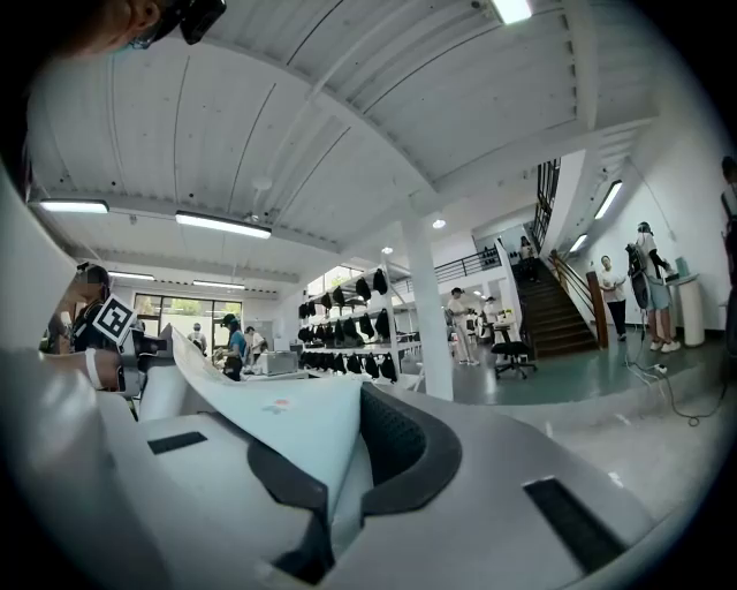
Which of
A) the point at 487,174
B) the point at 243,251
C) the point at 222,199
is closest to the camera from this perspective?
the point at 487,174

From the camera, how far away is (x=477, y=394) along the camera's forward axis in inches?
66.51

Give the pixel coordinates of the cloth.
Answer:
(278, 443)

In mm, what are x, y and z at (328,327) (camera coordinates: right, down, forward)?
(-495, 409, 2308)

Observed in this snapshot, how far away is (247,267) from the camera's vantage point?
350.6 centimetres

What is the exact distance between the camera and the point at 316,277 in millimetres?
3873

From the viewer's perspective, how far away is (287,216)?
2.213 meters

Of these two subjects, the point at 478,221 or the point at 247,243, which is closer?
the point at 247,243

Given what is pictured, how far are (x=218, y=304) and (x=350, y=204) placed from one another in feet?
16.472

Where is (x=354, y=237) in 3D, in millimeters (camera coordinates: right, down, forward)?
(-192, -1000, 2843)

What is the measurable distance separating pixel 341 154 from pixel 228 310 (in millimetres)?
5346

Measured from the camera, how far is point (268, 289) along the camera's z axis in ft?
16.762

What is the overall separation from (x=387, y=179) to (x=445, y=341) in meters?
1.965

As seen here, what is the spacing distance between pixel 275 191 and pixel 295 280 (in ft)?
9.189

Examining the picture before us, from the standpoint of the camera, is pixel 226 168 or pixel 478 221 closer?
pixel 226 168

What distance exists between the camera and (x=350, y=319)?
6.516ft

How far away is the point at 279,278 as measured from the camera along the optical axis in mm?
4047

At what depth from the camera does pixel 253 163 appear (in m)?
1.329
